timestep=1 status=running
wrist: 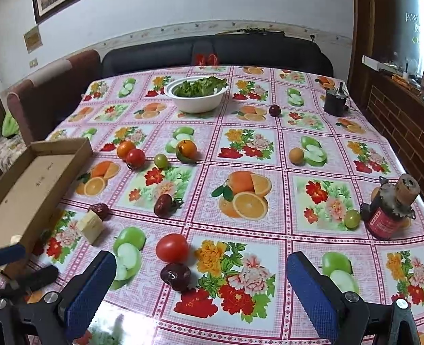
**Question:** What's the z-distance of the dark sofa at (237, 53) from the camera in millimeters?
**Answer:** 1332 mm

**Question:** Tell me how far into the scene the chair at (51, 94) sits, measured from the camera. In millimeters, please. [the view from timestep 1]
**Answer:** 1131 mm

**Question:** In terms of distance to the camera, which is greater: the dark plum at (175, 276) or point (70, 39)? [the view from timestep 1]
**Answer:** Point (70, 39)

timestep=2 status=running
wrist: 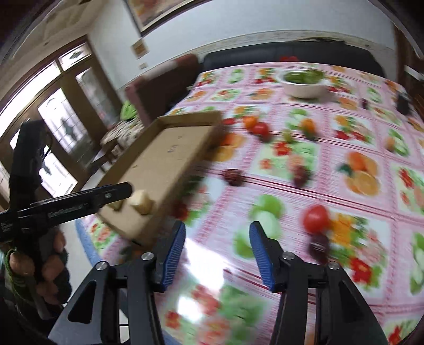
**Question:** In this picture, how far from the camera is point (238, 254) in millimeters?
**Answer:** 167 mm

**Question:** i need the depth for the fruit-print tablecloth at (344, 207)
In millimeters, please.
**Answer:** 155 mm

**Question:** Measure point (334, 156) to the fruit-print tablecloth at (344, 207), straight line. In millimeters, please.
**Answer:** 92 mm

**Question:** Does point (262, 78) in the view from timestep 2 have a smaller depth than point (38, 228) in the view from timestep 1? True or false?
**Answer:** False

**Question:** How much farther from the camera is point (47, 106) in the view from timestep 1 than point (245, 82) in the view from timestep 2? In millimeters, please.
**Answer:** 650 mm

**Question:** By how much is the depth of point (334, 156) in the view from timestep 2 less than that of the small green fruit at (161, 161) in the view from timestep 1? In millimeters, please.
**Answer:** 118 mm

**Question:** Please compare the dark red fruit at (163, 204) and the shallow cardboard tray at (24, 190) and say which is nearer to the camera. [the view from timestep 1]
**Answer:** The dark red fruit

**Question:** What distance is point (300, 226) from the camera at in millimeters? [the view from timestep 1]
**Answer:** 237 mm

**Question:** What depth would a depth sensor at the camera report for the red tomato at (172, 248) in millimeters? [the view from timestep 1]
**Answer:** 195 mm

